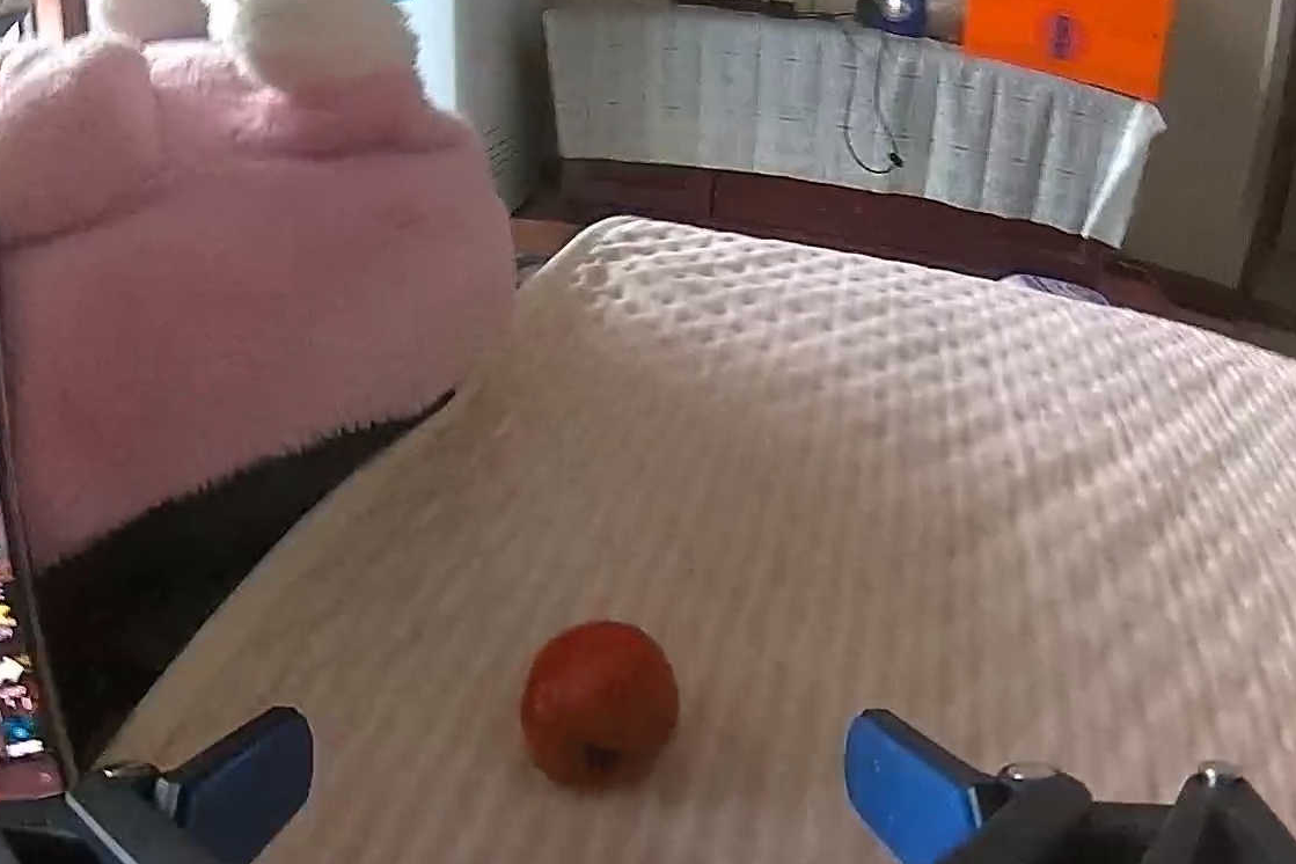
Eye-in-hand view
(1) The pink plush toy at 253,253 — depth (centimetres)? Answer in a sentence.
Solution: The pink plush toy at 253,253 is at a depth of 21.1 centimetres.
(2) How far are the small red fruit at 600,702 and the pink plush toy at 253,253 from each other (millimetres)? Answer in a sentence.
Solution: The small red fruit at 600,702 and the pink plush toy at 253,253 sit about 146 millimetres from each other.
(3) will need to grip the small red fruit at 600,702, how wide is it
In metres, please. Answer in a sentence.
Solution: The width of the small red fruit at 600,702 is 0.033 metres.
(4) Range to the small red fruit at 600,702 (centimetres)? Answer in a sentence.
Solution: The small red fruit at 600,702 has a depth from the camera of 17.0 centimetres.
